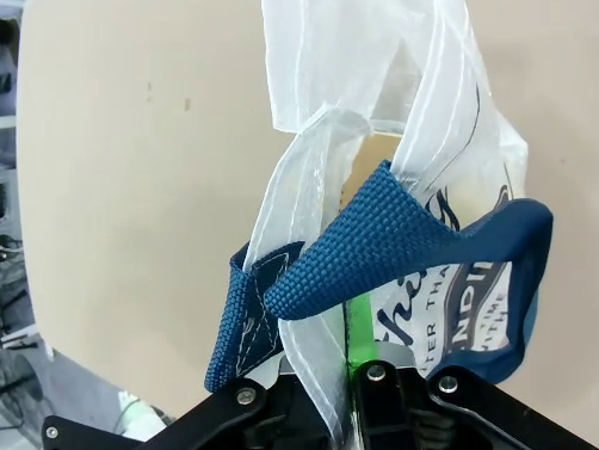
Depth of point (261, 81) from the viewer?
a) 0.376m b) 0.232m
a) 0.376m
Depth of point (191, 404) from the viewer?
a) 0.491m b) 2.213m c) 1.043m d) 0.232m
a) 0.491m
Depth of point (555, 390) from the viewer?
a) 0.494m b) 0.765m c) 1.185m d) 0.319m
d) 0.319m
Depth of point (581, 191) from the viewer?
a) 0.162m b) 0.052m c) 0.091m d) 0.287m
d) 0.287m
